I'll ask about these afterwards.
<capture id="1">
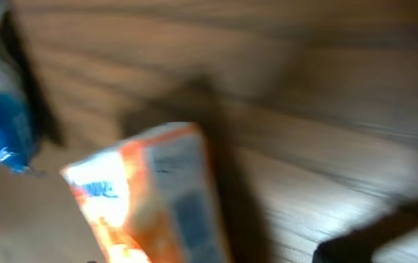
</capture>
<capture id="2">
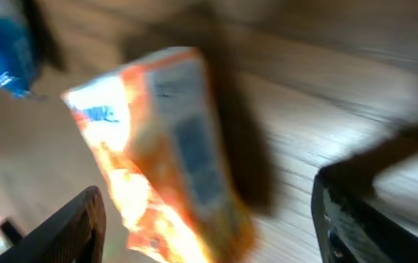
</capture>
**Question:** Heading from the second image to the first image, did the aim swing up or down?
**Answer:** up

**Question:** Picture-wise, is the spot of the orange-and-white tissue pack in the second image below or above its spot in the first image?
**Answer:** above

